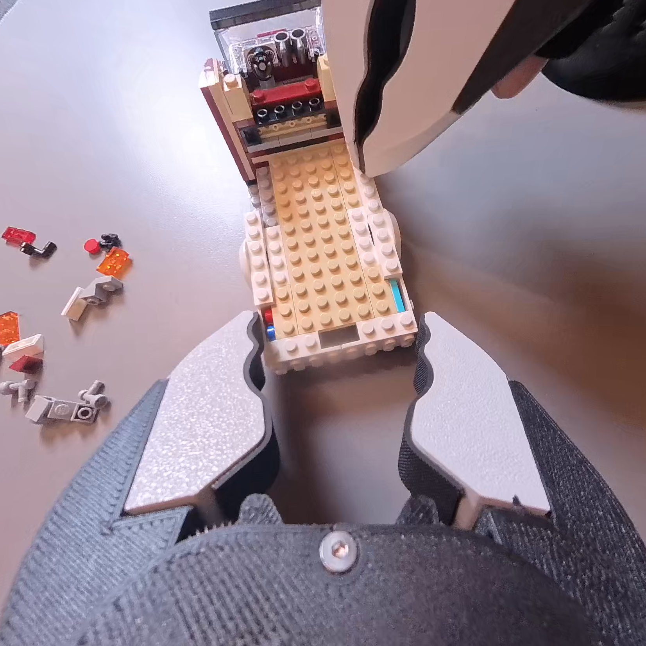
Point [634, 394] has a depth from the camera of 0.123 m.
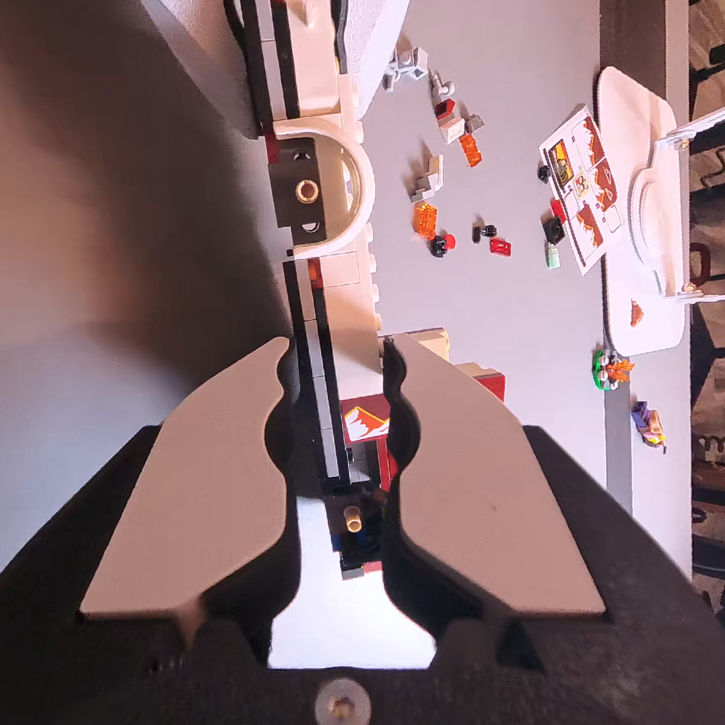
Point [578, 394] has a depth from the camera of 0.355 m.
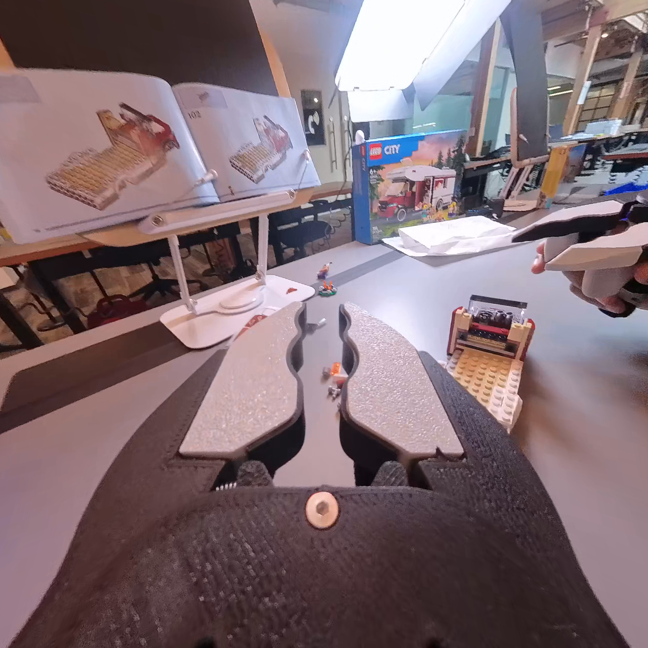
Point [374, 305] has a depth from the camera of 0.414 m.
